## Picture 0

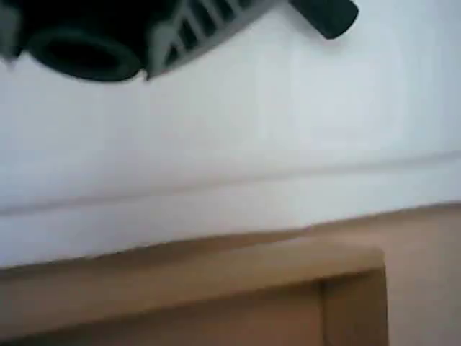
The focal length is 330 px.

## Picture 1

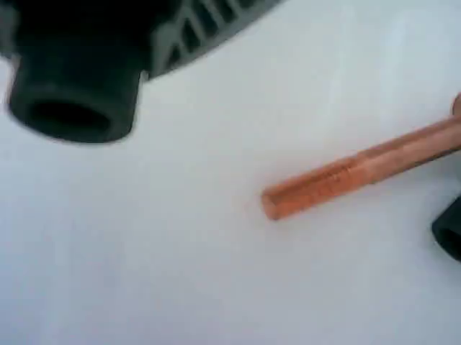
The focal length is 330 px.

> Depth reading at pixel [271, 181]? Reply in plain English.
The range from the camera to pixel [271, 181] is 0.200 m.
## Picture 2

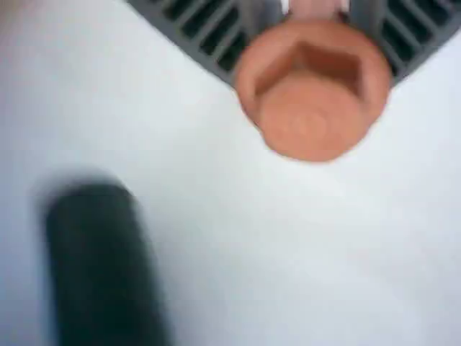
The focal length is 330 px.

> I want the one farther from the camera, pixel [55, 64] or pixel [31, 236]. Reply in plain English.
As for pixel [55, 64] and pixel [31, 236], the farther away is pixel [31, 236].
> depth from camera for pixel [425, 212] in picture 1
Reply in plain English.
The estimated depth of pixel [425, 212] in picture 1 from the camera is 0.187 m.
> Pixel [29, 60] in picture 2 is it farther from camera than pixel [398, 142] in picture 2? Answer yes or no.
no
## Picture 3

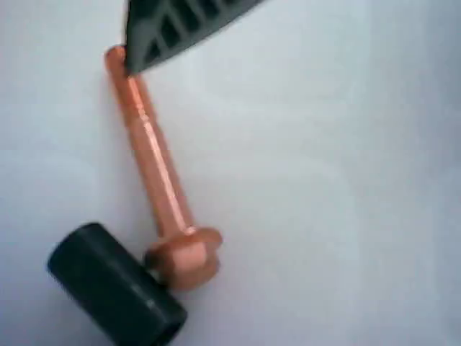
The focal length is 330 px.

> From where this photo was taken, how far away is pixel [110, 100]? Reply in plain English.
Seen from the camera, pixel [110, 100] lies at a depth of 0.201 m.
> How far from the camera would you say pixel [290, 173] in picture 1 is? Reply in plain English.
The z-distance from the camera to pixel [290, 173] in picture 1 is 0.199 m.
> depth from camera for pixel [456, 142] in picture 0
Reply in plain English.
Pixel [456, 142] in picture 0 is at a depth of 0.215 m.
